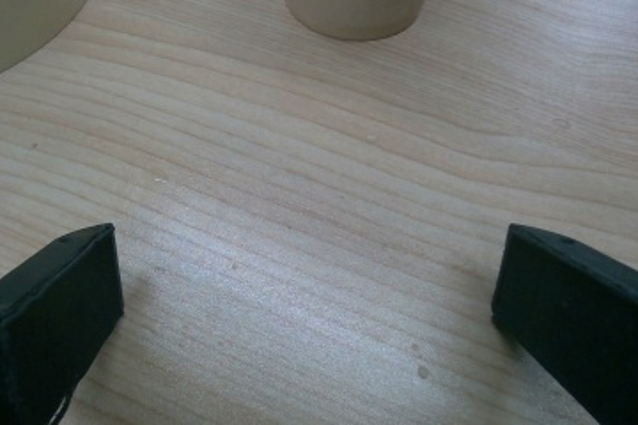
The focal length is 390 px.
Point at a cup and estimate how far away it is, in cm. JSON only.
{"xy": [346, 20], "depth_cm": 13.2}
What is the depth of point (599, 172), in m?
0.115
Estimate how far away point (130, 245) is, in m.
0.106
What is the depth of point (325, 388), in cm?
9.0
